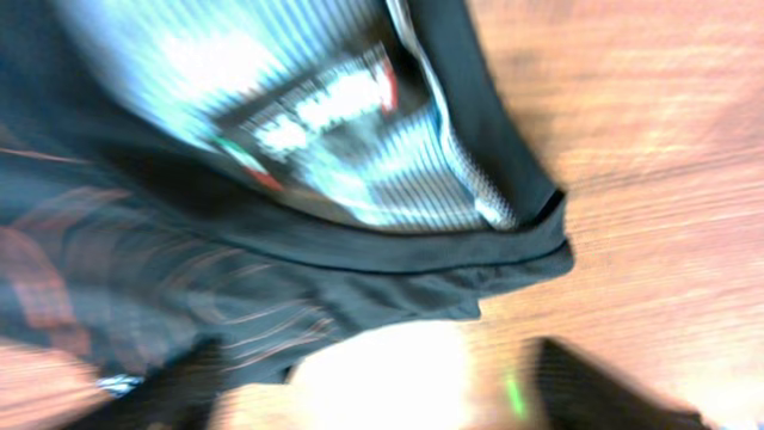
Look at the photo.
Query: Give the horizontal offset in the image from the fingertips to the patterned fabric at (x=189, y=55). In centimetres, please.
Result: 4.6 cm to the left, roughly.
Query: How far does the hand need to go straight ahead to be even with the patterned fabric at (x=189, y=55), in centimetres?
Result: 2.8 cm in the pointing direction.
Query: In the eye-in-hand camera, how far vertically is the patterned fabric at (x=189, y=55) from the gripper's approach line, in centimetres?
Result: It's 6.7 cm up.
